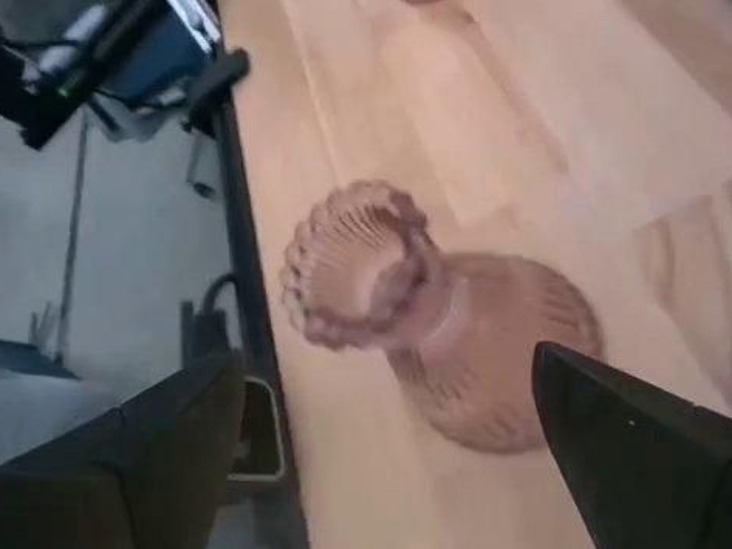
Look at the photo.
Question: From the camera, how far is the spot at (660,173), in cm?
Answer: 16.9 cm.

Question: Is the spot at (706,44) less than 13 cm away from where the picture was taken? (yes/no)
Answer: No.

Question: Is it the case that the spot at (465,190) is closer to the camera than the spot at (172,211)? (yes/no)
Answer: Yes.

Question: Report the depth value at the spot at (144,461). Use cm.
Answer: 6.1 cm.

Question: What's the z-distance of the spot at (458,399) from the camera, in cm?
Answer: 18.0 cm.

